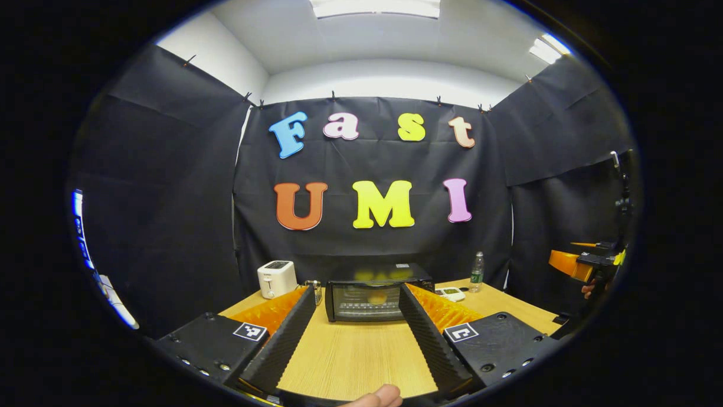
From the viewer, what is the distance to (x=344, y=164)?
3.448 ft

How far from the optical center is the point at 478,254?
2.094ft

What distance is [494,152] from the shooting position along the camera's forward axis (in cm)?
98.5

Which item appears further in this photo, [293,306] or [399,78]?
[399,78]

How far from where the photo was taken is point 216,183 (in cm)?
77.7

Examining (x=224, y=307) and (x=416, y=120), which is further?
(x=416, y=120)

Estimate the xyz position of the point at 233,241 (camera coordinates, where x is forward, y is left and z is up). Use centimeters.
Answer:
(86.3, 71.9, -24.1)

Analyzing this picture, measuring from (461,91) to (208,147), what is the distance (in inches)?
77.01

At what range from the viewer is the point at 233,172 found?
0.91 m

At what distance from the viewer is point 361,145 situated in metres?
1.07

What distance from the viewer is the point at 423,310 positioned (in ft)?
0.32

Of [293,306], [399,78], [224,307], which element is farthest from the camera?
[399,78]

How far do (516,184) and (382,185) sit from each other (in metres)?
0.87

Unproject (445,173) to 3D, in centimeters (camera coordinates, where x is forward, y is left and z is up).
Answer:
(104.7, -50.5, 20.3)

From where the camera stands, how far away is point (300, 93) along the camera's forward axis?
1458 mm

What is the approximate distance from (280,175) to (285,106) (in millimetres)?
621

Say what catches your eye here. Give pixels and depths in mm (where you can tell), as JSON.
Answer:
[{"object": "black electric oven", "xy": [370, 302], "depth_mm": 497}, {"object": "wooden table", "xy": [352, 361]}, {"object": "white toaster", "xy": [275, 278], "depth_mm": 619}, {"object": "small wire basket", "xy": [318, 298]}]

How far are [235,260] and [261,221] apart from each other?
0.31 metres
